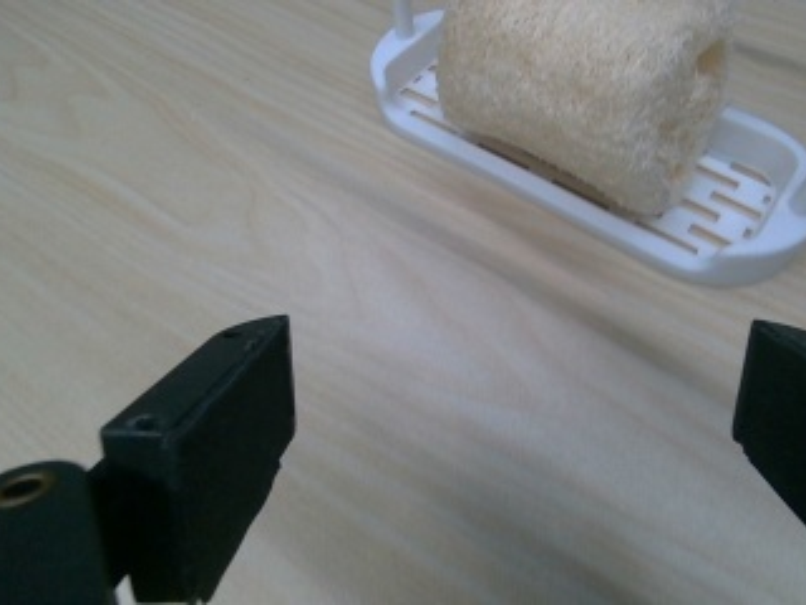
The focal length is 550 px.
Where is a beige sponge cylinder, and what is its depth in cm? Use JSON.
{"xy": [580, 79], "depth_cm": 14.4}
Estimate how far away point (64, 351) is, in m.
0.16
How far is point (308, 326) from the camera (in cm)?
16.5
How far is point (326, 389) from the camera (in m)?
0.15
